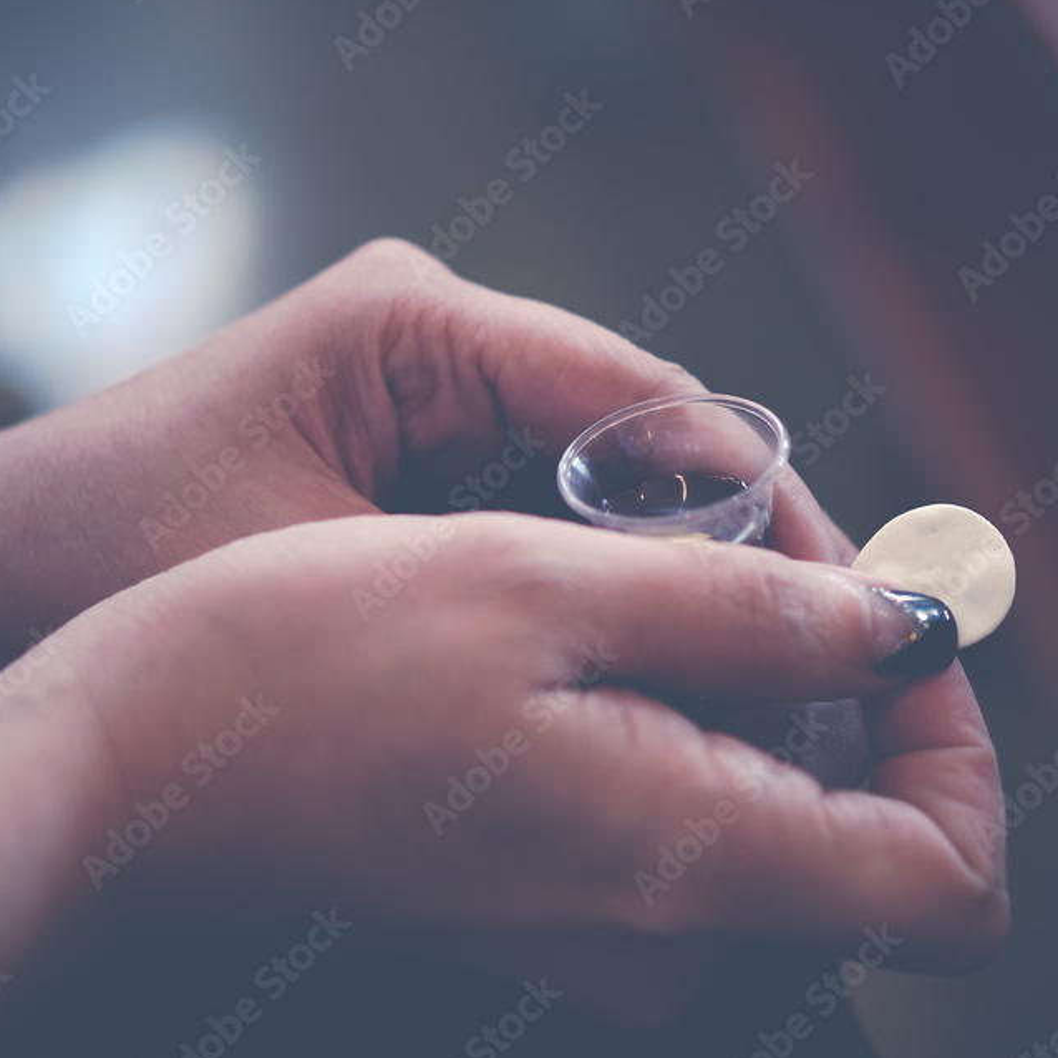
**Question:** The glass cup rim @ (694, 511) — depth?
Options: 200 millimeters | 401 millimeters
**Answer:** 200 millimeters

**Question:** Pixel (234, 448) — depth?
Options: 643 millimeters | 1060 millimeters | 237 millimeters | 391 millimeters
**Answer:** 237 millimeters

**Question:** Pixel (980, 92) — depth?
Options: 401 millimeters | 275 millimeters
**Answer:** 275 millimeters

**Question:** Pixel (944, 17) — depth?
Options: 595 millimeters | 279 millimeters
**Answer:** 279 millimeters

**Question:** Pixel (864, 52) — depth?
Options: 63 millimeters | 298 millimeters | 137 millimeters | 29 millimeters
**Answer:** 298 millimeters

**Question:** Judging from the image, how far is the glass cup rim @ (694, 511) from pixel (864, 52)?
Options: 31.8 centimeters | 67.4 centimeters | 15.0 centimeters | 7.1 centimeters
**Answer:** 15.0 centimeters

